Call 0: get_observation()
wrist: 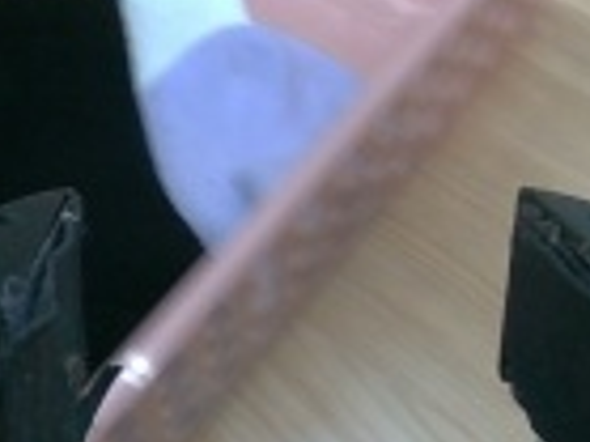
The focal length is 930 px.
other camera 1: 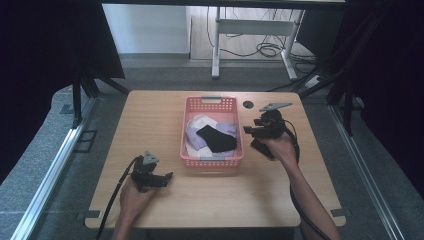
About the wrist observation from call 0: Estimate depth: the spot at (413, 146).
9.8 inches
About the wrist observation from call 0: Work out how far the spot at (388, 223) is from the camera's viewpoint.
10.2 inches
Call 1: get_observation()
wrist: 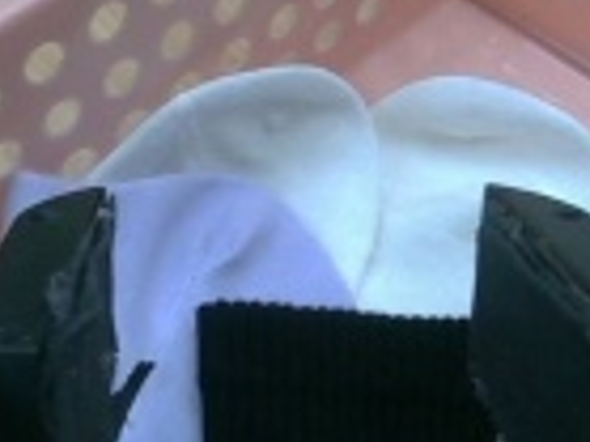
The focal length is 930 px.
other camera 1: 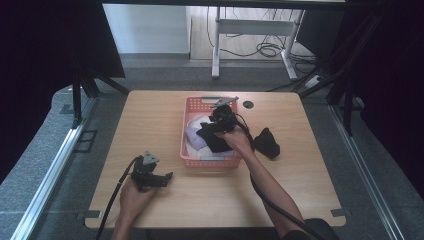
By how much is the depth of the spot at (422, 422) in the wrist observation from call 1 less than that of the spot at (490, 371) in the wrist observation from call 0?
2.2 inches
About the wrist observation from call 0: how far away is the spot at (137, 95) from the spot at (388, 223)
3.2 inches
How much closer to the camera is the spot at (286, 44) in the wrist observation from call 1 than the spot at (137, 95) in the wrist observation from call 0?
1.6 inches
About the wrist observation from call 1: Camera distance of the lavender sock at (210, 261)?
8.0 inches
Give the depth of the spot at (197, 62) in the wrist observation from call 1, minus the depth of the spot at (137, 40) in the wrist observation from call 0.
-3.3 inches
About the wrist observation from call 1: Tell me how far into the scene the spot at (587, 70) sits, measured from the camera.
10.0 inches
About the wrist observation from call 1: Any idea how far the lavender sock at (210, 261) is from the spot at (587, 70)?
4.7 inches
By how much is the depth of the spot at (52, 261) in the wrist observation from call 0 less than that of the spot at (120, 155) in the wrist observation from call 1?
4.4 inches
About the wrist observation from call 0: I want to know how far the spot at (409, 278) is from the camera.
9.9 inches
